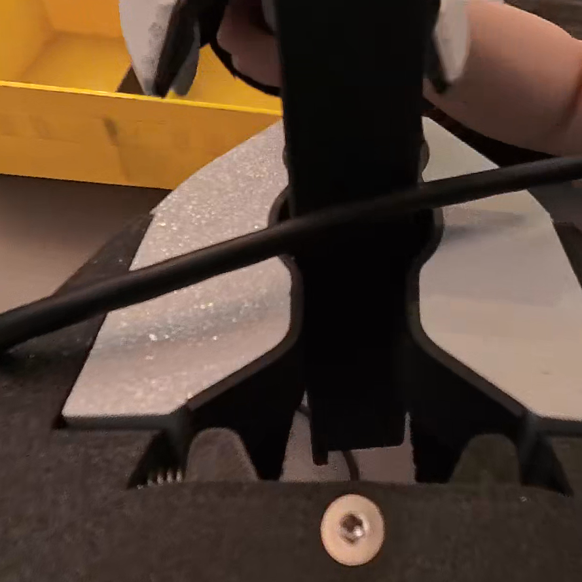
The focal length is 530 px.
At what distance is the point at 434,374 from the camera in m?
0.073

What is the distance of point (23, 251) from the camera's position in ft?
1.265

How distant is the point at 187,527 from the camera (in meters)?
0.058

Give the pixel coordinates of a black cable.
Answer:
[142,278]

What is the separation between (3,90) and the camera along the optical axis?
323 millimetres

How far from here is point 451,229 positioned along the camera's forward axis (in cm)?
8.9

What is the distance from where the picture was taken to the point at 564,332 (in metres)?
0.073

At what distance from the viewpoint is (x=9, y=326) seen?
76mm

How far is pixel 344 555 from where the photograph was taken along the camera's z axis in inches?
2.34
